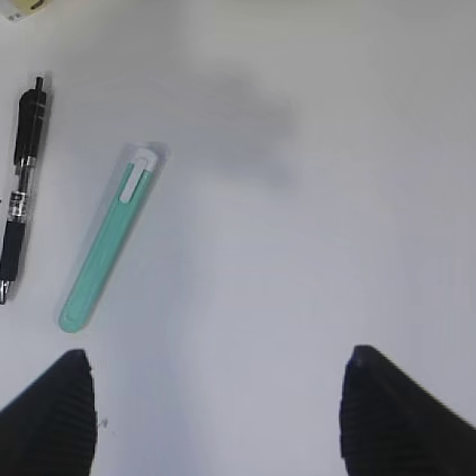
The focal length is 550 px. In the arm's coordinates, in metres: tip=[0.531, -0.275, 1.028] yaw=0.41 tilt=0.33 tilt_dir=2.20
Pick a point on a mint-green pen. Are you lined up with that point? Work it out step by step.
Mint-green pen: at (88, 287)
Where the gripper would land: (233, 249)
Gap right in the image ≈ -0.091 m
Gap up in the image ≈ -0.024 m
Image right, in the arm's axes = (cos(yaw), sin(yaw)) = (cos(0.41), sin(0.41)) = (0.917, 0.399)
Image up, in the arm's axes = (-sin(yaw), cos(yaw)) = (-0.399, 0.917)
Move = gap right · image right + gap up · image up = -0.091 · (0.917, 0.399) + (-0.024) · (-0.399, 0.917) = (-0.074, -0.058) m
Goal = tip + move = (0.531, -0.275) + (-0.074, -0.058) = (0.457, -0.333) m
Distance to move = √((-0.074)² + (-0.058)²) = 0.094 m
Lined up (within 0.02 m)? 0.094 ≥ 0.02, so no
